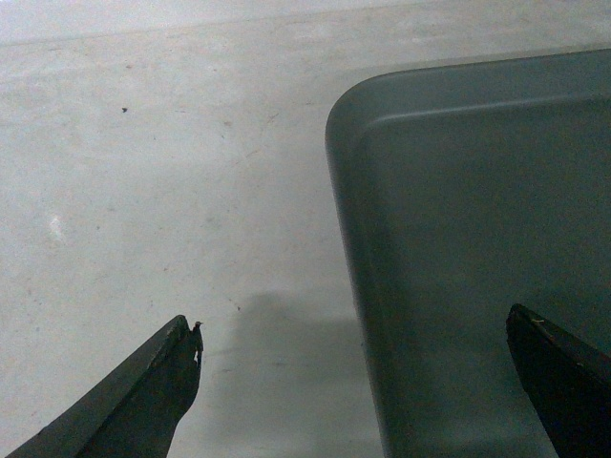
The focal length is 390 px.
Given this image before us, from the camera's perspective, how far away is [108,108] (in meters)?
0.185

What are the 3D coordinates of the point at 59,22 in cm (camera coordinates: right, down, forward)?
(-13.9, -11.8, 21.1)

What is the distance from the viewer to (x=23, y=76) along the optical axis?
202 millimetres

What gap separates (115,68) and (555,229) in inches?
8.61

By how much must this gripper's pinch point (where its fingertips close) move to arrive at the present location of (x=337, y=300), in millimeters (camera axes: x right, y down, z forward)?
(-1, -2, 23)

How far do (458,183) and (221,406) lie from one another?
112mm

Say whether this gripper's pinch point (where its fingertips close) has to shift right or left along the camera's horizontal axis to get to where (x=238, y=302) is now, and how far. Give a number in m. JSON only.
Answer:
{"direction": "left", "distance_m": 0.033}

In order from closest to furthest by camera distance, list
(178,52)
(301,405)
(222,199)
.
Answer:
1. (301,405)
2. (222,199)
3. (178,52)

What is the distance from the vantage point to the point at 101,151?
169 millimetres

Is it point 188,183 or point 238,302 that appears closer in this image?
point 238,302

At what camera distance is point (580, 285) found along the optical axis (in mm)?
120

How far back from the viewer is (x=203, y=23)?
0.219 m

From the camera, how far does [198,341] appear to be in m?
0.116

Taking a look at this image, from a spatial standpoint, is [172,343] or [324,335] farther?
[324,335]

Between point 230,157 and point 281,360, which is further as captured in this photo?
point 230,157

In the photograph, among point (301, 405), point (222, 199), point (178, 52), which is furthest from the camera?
point (178, 52)

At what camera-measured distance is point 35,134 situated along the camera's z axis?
7.01 inches

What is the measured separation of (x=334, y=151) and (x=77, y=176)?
108 mm

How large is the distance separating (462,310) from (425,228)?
3.2 cm

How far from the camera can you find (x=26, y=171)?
0.165 meters

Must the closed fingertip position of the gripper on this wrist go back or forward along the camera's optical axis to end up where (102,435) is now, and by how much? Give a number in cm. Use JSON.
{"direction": "back", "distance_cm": 3.6}

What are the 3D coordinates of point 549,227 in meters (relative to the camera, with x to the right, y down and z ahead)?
(0.082, -0.003, 0.132)

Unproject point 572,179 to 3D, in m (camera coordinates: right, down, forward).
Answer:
(0.099, -0.021, 0.144)

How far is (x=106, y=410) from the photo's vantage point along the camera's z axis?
6.7cm

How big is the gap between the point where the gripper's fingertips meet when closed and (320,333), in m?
0.021

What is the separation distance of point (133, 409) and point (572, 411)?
0.288 feet

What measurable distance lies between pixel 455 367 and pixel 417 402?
15mm
